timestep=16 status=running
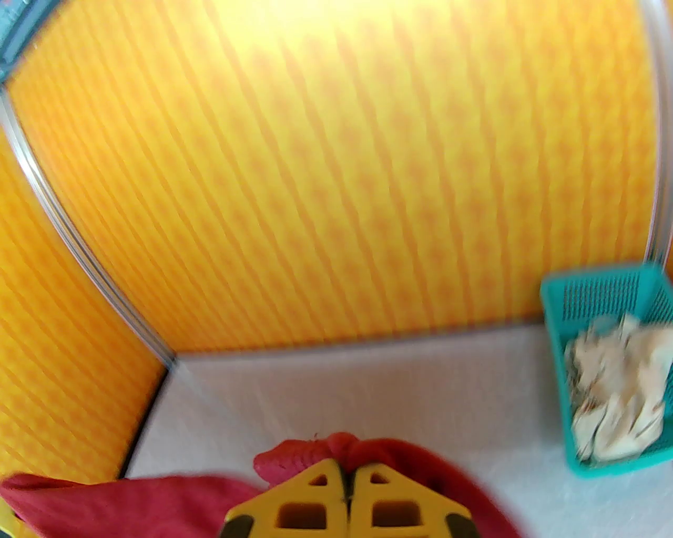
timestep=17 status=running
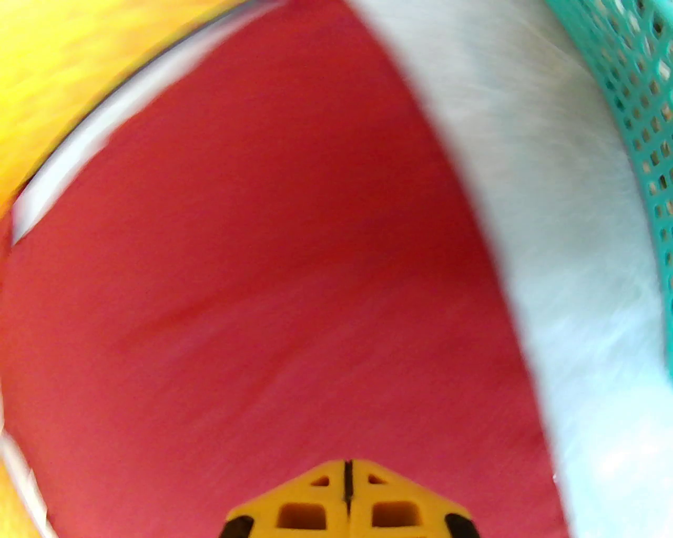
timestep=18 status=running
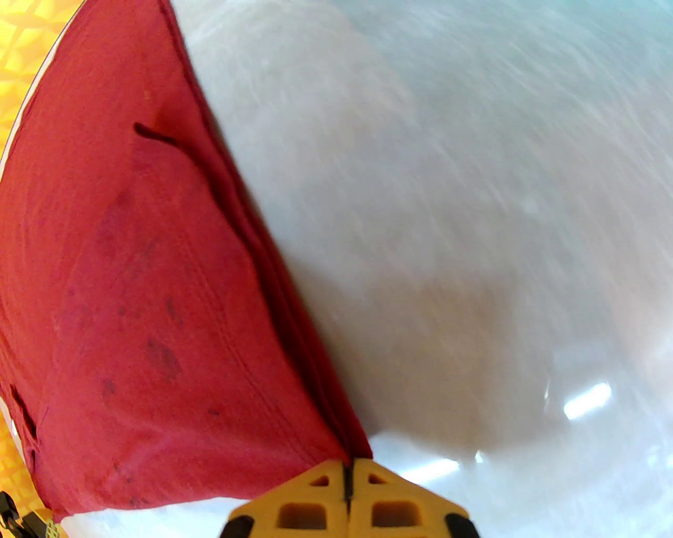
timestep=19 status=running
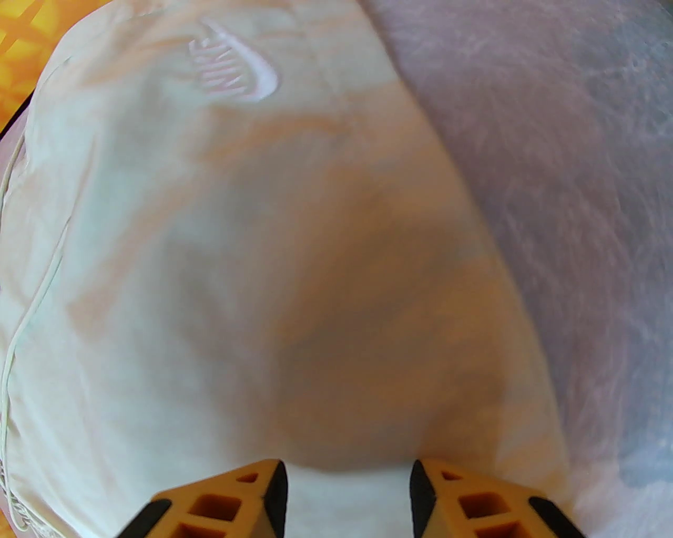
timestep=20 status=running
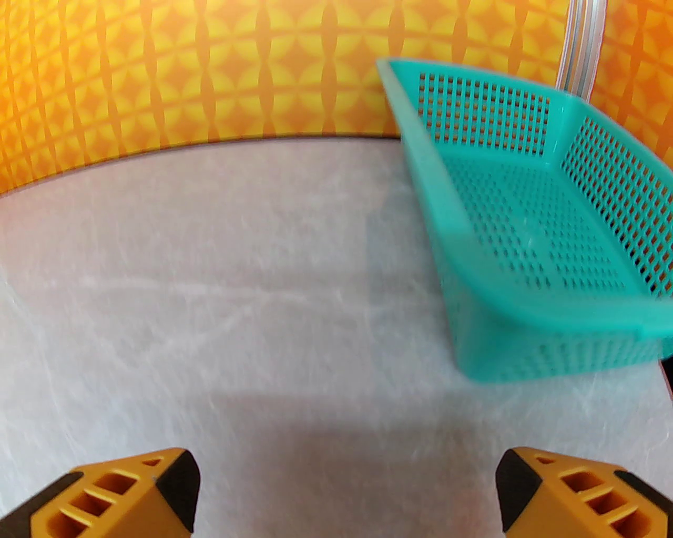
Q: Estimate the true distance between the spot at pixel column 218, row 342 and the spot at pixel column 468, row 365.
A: Around 14.0 cm
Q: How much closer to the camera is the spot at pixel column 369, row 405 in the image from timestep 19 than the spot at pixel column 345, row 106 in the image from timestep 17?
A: 6.7 cm
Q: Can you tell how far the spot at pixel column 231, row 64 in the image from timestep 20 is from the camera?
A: Around 33.9 cm
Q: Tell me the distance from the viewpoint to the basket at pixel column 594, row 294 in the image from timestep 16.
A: Around 49.2 cm
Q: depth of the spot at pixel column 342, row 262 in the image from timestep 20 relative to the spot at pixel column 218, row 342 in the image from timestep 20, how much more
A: Around 4.5 cm
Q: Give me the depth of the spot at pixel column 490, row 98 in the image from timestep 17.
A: Around 14.3 cm
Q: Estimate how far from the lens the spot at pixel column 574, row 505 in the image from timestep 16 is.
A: Around 32.3 cm
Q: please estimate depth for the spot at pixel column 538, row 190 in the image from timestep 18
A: Around 7.9 cm
